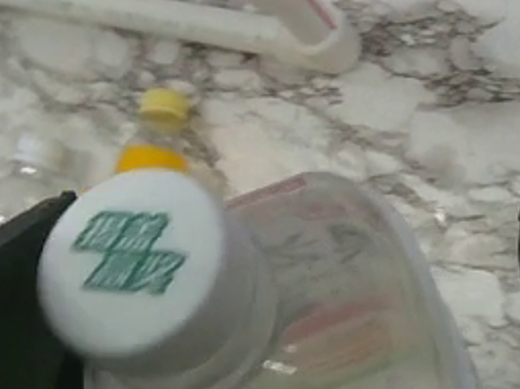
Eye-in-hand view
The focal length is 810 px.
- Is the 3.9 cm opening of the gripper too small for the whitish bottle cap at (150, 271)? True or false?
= False
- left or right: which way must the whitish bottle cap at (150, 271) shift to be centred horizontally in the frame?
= right
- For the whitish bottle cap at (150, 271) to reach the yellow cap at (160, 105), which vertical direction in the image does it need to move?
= up
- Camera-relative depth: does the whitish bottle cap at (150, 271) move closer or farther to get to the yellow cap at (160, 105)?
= farther
